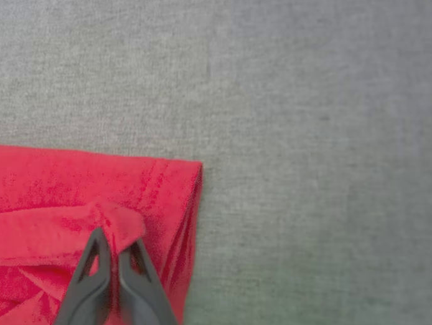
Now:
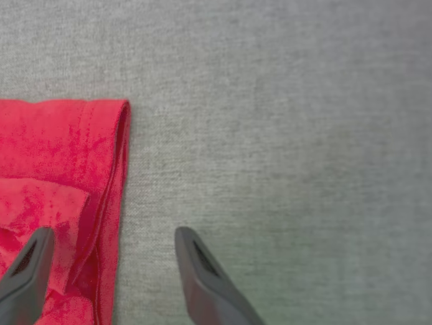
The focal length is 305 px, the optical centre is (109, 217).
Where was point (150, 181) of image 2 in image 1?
[221, 286]
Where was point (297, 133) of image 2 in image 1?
[396, 254]
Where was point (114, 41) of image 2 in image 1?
[187, 125]
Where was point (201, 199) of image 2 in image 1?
[280, 315]
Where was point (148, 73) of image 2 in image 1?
[224, 165]
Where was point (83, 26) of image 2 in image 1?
[153, 105]
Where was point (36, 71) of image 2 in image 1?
[99, 147]
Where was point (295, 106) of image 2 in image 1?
[394, 222]
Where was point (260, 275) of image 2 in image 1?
out of view
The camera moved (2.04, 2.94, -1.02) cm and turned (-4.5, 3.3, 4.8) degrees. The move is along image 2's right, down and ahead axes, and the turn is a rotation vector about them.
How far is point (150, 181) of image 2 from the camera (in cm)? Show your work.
Match in image 1: (221, 286)
Lens distortion: small
With the camera's turn undone = (221, 286) rotated by (4.5, -3.3, -4.8) degrees = (204, 252)
Shift in y = 252 − 181 = 71 px
Pixels from centre = 252 − 217 = 35 px
Depth = (focal length × move down − pixels from centre × move ahead) / shift = (305 × 2.94 − 35 × (-1.02)) / 71 = (896.7 − (-35.7)) / 71 = 932.4 / 71 = 13.1 cm
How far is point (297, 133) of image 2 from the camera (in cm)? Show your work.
Match in image 1: (396, 254)
Lens distortion: too large to triangulate
Depth by eye ≈ 11.9 cm
